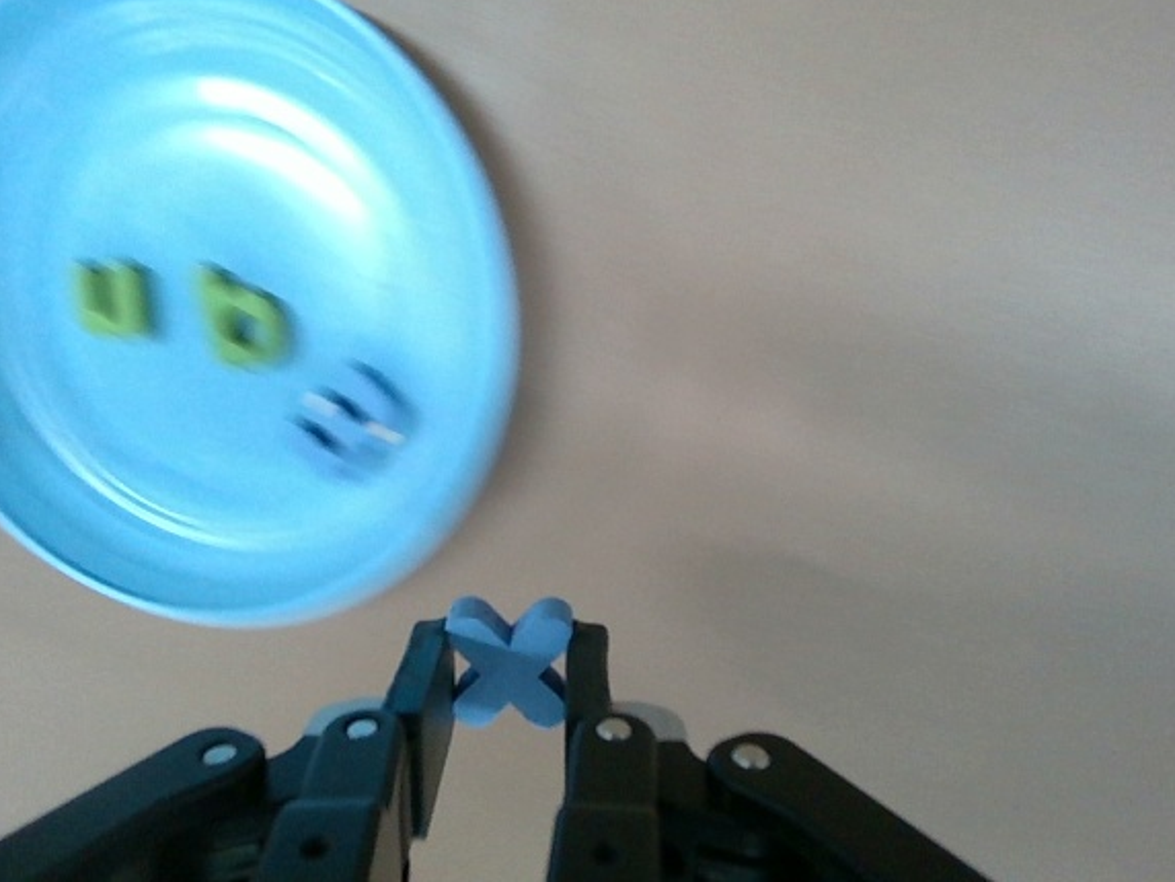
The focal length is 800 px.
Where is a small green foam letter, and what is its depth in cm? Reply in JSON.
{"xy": [247, 317], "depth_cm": 24.5}
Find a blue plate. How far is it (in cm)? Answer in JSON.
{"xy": [206, 307], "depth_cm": 24.4}
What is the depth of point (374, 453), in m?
0.25
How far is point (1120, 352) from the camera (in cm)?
22.0
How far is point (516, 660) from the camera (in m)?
0.15
